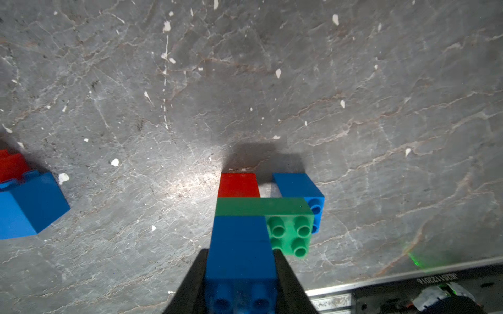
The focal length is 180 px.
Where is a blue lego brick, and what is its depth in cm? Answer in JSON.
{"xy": [239, 244], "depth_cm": 8.4}
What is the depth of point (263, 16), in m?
0.12
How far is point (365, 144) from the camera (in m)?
0.16
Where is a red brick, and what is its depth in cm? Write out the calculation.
Position in the image: (237, 186)
Edges: (219, 185), (257, 185)
Size in the image = 257 - 219 = 38 px
Real size ≈ 3.0 cm
Distance = focal length * real size / size in the image = 180 * 3.0 / 38 = 14.2 cm
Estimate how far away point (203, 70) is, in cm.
13.0
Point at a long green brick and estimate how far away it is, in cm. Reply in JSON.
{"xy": [261, 206], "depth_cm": 10.8}
